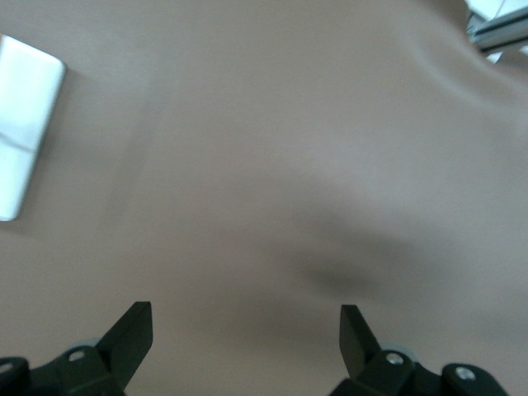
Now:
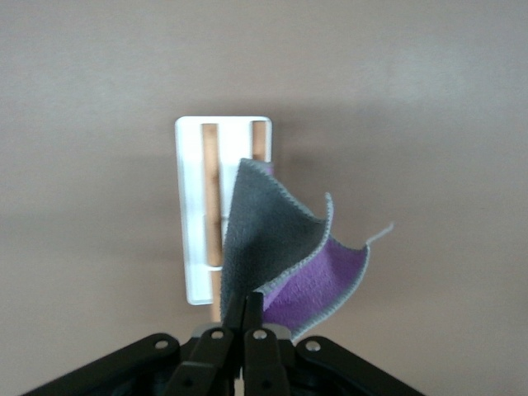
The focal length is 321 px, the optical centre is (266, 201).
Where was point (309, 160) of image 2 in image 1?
[93, 116]
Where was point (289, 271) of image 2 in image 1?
out of view
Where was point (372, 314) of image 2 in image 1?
[115, 286]
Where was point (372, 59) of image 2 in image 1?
[172, 58]
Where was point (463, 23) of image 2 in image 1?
[257, 65]
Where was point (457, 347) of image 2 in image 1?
[194, 357]
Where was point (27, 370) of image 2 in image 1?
out of view
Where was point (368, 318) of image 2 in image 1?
[110, 288]
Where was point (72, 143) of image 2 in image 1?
out of view
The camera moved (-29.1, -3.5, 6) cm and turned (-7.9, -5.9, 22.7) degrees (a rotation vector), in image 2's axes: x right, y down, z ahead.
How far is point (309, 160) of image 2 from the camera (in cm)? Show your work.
Same point in image 1: (93, 116)
Lens distortion: small
With the camera's turn undone = (93, 116) rotated by (7.9, 5.9, -22.7) degrees = (101, 141)
Parallax in x = 101 - 309 = -208 px
Pixels from centre = 101 - 266 = -165 px
Depth = (focal length × move right - pixels from centre × move ahead) / parallax = (321 × (-29.1) - (-165) × 6) / (-208) = (-9341.1 - (-990)) / (-208) = -8351.1 / (-208) = 40.1 cm
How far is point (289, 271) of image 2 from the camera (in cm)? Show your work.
Same point in image 1: out of view, so can't triangulate
Depth ≈ 15.8 cm
